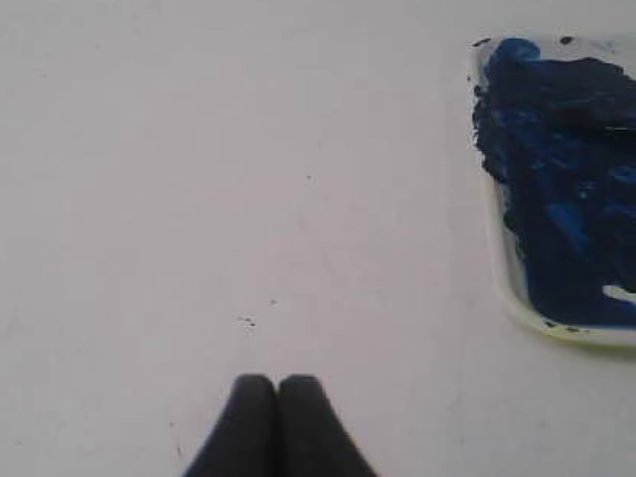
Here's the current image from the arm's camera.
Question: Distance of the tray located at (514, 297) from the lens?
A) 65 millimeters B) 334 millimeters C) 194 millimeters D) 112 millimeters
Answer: B)

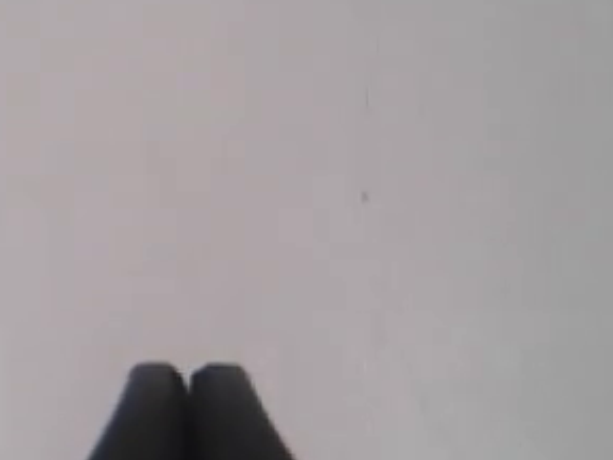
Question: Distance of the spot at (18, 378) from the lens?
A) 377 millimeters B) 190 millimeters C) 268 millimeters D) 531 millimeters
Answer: A)

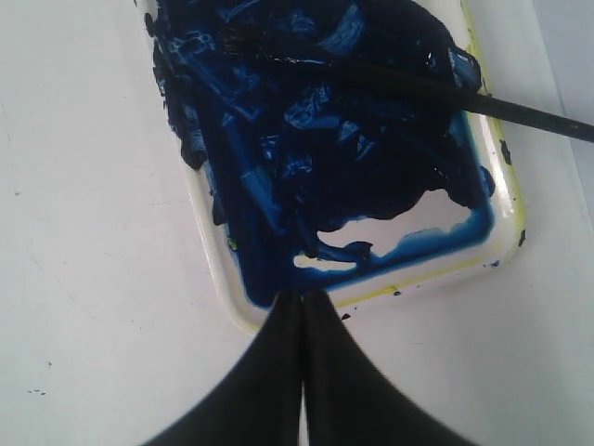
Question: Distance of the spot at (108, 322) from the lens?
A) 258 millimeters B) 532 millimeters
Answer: A)

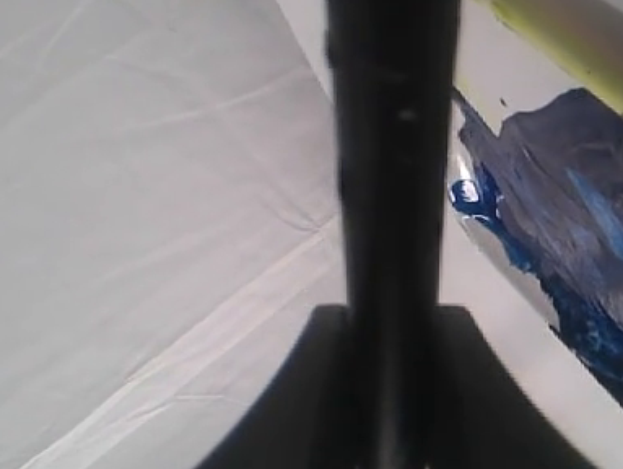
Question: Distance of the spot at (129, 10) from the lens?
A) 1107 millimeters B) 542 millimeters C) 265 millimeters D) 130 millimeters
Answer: B)

